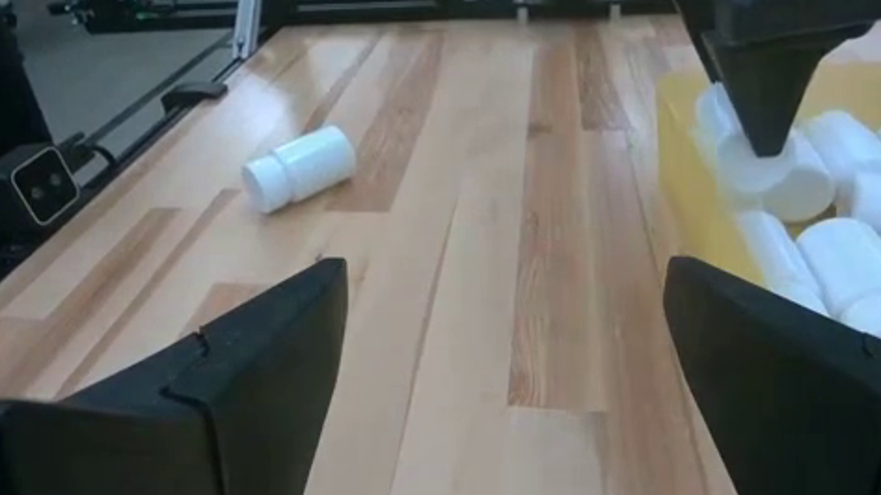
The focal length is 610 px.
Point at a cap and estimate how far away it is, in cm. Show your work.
Location: (265, 173)
Opposite edges: (259, 158), (276, 209)
Apparent size = √((276 − 259)² + (209 − 158)²) = 54 px
True size ≈ 3.5 cm
Depth = focal length × true size ÷ apparent size = 610 × 3.5 ÷ 54 = 39.5 cm
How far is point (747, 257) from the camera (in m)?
0.254
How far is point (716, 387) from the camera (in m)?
0.088
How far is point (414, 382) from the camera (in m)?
0.284
